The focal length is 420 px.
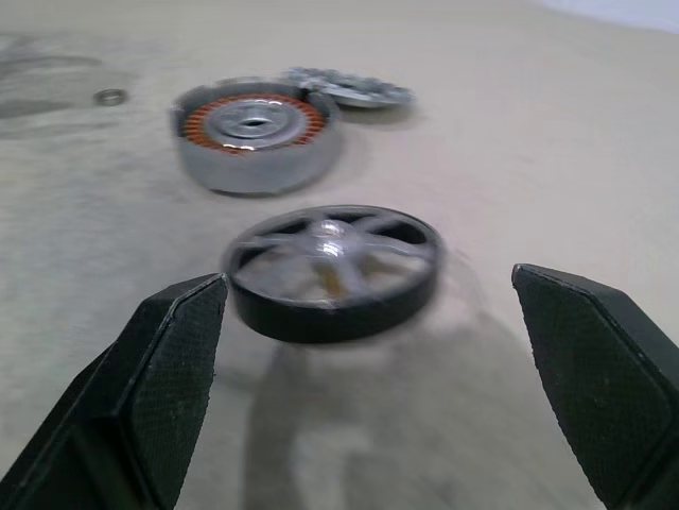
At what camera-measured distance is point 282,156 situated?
21.5cm

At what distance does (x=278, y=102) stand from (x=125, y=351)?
0.219m

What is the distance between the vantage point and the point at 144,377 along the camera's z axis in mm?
62

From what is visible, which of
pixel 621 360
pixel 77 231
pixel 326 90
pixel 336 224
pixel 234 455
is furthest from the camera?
pixel 326 90

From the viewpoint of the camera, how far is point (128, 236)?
0.190 meters

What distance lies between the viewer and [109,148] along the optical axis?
0.257m

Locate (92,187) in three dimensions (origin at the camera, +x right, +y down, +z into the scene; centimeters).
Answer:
(-13.0, -3.7, 22.3)

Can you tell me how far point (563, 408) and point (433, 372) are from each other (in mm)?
62

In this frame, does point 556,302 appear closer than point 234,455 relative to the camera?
Yes

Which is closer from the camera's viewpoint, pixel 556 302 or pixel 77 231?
pixel 556 302

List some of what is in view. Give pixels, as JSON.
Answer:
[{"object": "rotor", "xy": [331, 269]}]

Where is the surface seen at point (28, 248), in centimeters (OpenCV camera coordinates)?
(-13.1, -0.3, 17.6)

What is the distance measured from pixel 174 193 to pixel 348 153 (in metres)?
0.106

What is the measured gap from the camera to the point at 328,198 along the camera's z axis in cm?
22.5

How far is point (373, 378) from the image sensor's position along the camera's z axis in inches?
5.51

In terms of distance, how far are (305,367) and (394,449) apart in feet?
0.128

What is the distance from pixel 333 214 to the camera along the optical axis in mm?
154

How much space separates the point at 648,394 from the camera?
0.198 ft
